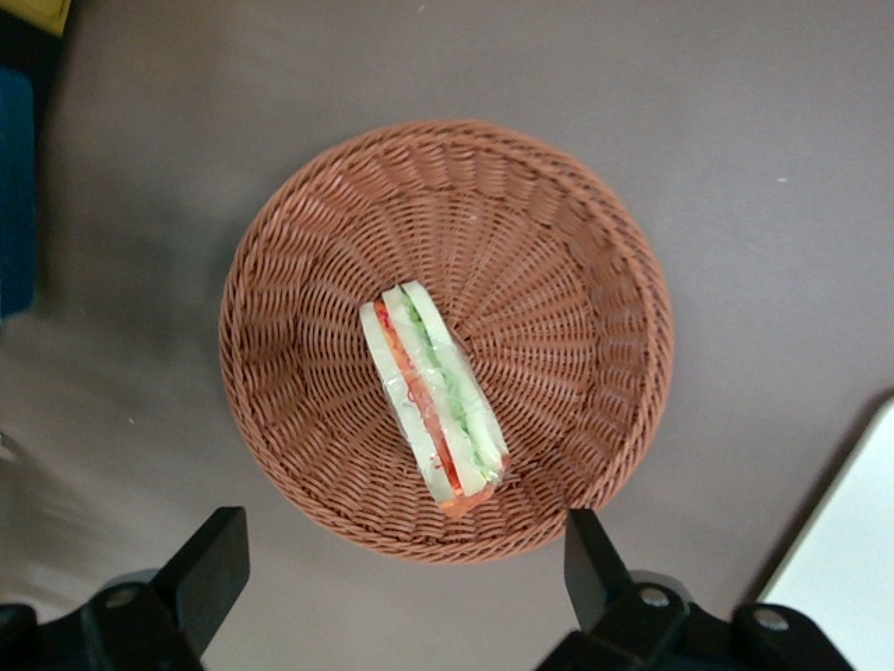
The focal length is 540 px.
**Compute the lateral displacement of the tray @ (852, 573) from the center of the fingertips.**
Just about 0.323 m to the right.

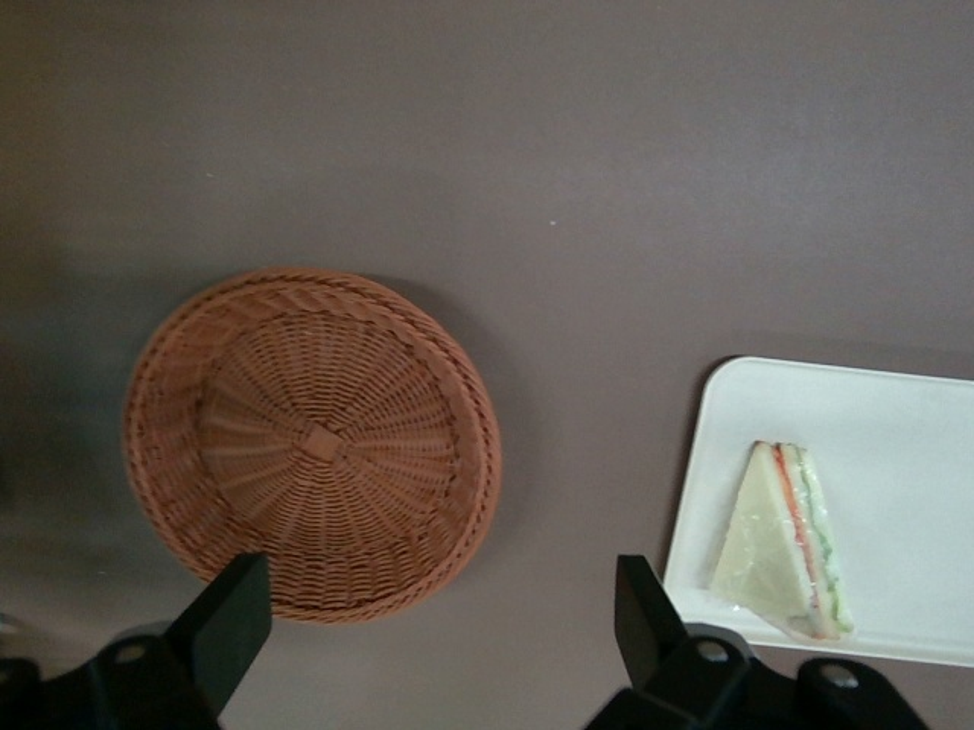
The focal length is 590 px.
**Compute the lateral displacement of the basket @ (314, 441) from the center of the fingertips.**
Just about 0.132 m to the left.

